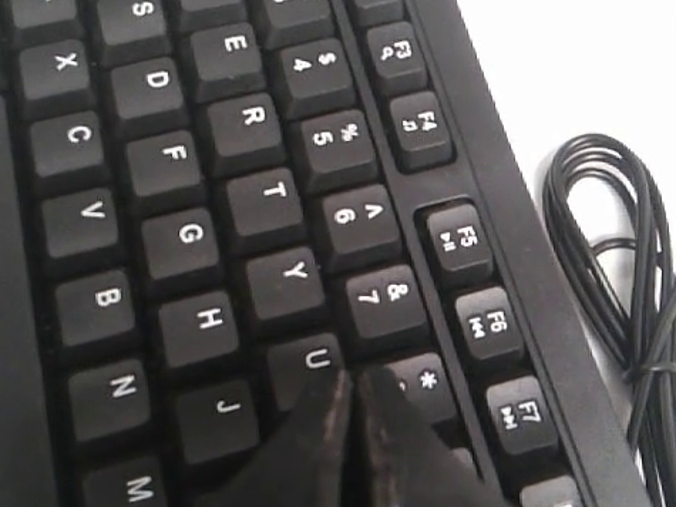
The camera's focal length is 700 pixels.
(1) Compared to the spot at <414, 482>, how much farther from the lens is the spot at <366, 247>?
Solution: The distance from the camera to the spot at <366, 247> exceeds that to the spot at <414, 482> by 0.070 m.
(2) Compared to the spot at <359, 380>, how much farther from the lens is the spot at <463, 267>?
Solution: The distance from the camera to the spot at <463, 267> exceeds that to the spot at <359, 380> by 0.037 m.
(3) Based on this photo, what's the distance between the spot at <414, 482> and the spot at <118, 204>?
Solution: The distance separating the spot at <414, 482> and the spot at <118, 204> is roughly 0.101 m.
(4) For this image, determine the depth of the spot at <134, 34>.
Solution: The spot at <134, 34> is at a depth of 0.164 m.
